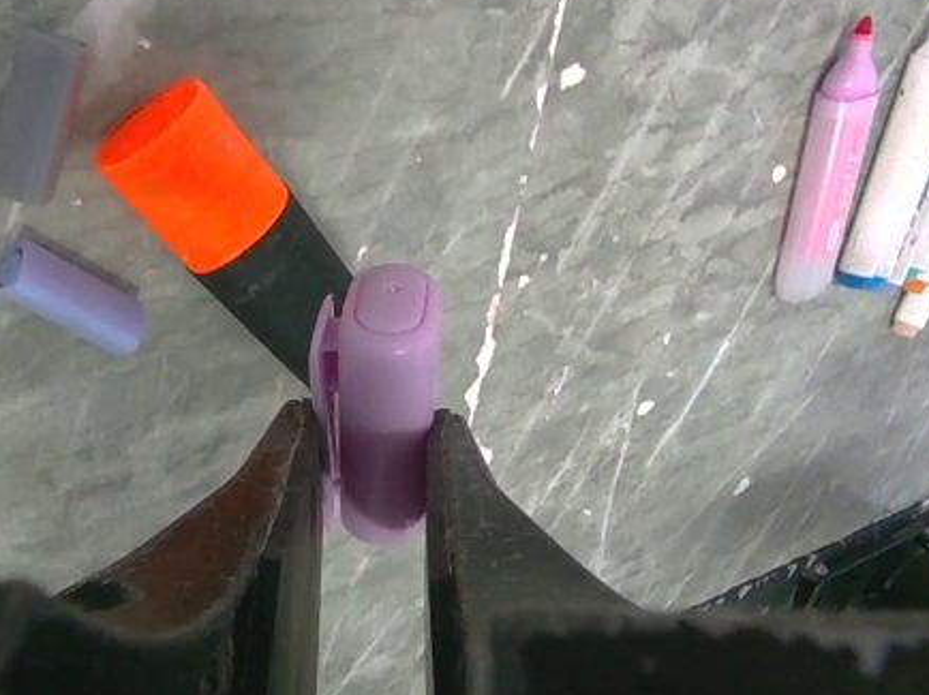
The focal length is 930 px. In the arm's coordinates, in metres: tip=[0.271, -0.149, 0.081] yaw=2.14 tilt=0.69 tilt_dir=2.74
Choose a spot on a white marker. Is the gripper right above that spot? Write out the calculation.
White marker: pixel (921, 116)
Where the gripper would land: (229, 274)
Error right in the picture ≈ 0.271 m
Error up in the picture ≈ -0.013 m, after correcting for the viewing angle (in raw pixels, the point is above the landing spot)
Picture right, in the arm's axes = (cos(yaw), sin(yaw)) = (cos(2.14), sin(2.14)) = (-0.539, 0.842)
Picture up, in the arm's axes = (-sin(yaw), cos(yaw)) = (-0.842, -0.539)
Move = error right · picture right + error up · picture up = 0.271 · (-0.539, 0.842) + (-0.013) · (-0.842, -0.539) = (-0.135, 0.235) m
Target = tip + move = (0.271, -0.149) + (-0.135, 0.235) = (0.136, 0.086) m
Length of the move = √((-0.135)² + 0.235²) = 0.271 m
Lined up (within 0.02 m)? 0.271 ≥ 0.02, so no
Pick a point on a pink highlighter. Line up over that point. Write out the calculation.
Pink highlighter: pixel (838, 129)
Where the gripper would land: (229, 274)
Error right in the picture ≈ 0.217 m
Error up in the picture ≈ -0.008 m, after correcting for the viewing angle (in raw pixels, the point is above the landing spot)
Picture right, in the arm's axes = (cos(yaw), sin(yaw)) = (cos(2.14), sin(2.14)) = (-0.539, 0.842)
Picture up, in the arm's axes = (-sin(yaw), cos(yaw)) = (-0.842, -0.539)
Move = error right · picture right + error up · picture up = 0.217 · (-0.539, 0.842) + (-0.008) · (-0.842, -0.539) = (-0.110, 0.187) m
Target = tip + move = (0.271, -0.149) + (-0.110, 0.187) = (0.161, 0.038) m
Length of the move = √((-0.110)² + 0.187²) = 0.217 m
Lined up to begin with (within 0.02 m)? 0.217 ≥ 0.02, so no
